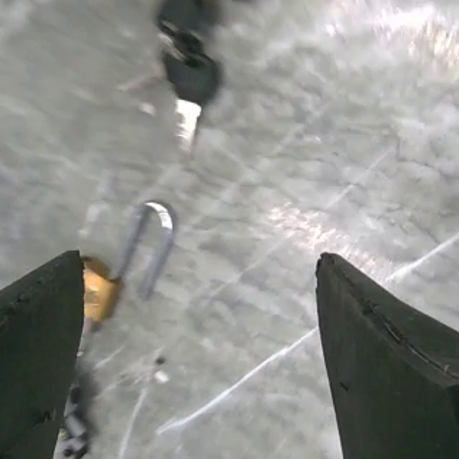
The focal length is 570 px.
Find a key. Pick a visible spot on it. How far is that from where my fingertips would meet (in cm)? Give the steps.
Where the fingertips would meet: pixel (198, 266), depth ≈ 14.9 cm
Key: pixel (194, 74), depth ≈ 27.1 cm
Forward = object depth - fingertip depth = 27.1 - 14.9 = 12.2 cm
Right of the fingertips ≈ -0.6 cm
Down from the fingertips ≈ -7.6 cm
Total distance = sqrt(forward^2 + right^2 + down^2) = sqrt(12.2^2 + (-0.6)^2 + (-7.6)^2) = 14.4 cm
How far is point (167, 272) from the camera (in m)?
0.299
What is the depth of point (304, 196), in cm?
25.3
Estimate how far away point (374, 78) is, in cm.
23.2
